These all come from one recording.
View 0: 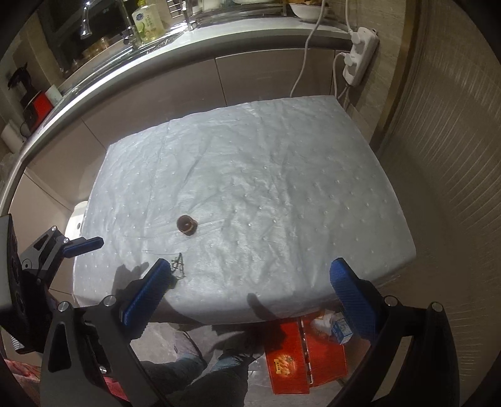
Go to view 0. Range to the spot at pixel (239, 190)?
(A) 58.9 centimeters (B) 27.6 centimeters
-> B
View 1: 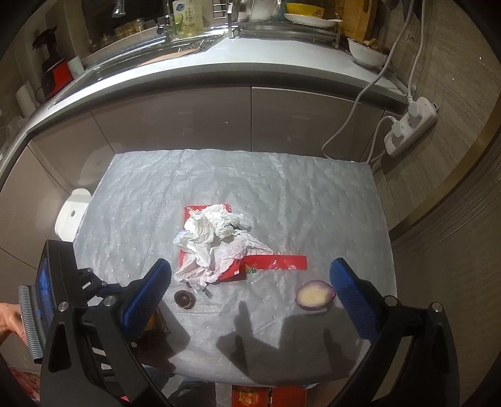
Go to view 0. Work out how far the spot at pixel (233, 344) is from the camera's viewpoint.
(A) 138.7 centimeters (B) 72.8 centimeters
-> B
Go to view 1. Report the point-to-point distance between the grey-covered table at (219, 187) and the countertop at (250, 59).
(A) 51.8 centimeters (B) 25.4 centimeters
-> B
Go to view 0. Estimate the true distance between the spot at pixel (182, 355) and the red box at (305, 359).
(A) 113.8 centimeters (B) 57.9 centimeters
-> B
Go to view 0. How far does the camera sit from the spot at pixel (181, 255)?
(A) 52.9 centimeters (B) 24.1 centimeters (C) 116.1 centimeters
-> B
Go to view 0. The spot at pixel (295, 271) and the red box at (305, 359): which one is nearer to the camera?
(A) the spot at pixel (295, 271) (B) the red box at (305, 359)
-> A
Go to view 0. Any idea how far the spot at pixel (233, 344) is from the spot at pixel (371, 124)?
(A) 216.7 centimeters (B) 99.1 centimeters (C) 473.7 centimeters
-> B
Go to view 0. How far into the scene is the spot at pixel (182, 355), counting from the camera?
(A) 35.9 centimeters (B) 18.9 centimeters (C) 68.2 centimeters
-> C
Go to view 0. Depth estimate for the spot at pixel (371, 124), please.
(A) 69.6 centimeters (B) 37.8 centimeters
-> B
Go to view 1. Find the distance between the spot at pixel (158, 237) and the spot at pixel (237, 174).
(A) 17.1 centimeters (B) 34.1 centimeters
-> A
